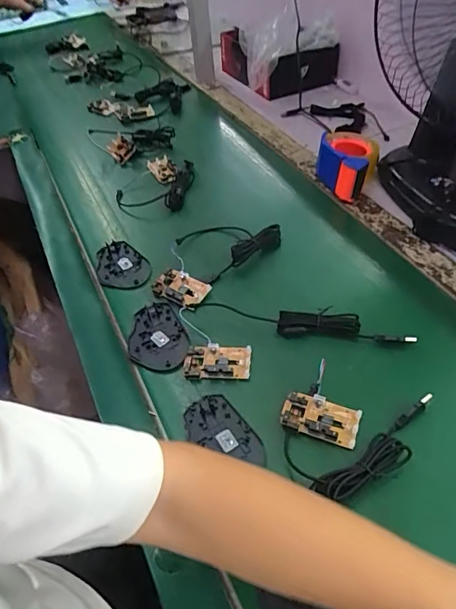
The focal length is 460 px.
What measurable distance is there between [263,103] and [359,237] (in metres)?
0.574

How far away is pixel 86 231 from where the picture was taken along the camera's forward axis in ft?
2.601

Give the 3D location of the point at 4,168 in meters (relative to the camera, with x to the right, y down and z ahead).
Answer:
(-0.555, -0.337, 1.139)

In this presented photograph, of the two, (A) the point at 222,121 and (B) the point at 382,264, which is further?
(A) the point at 222,121

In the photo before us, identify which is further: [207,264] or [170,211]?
[170,211]

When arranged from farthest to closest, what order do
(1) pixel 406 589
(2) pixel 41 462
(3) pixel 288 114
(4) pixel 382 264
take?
(3) pixel 288 114 → (4) pixel 382 264 → (1) pixel 406 589 → (2) pixel 41 462

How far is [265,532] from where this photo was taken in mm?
302

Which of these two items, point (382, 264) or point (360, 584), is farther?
point (382, 264)

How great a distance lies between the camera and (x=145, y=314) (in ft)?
2.025

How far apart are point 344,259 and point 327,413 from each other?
275mm

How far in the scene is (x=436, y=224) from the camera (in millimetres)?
689

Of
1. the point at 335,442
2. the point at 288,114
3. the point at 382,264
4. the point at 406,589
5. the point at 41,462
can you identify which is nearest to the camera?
the point at 41,462

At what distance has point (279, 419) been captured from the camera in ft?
1.605

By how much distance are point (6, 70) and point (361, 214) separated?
4.169 ft

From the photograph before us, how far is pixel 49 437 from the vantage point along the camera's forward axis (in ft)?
0.921

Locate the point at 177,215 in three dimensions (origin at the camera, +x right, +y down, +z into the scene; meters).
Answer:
(-0.086, -0.152, 0.781)

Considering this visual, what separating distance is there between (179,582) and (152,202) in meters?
0.598

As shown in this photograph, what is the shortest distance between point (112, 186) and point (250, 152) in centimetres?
31.0

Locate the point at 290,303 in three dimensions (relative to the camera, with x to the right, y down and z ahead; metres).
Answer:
(0.080, -0.001, 0.593)

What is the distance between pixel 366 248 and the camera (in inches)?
27.59

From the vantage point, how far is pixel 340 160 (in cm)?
75.0

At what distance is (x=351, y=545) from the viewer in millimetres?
306

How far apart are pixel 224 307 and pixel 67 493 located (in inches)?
13.66
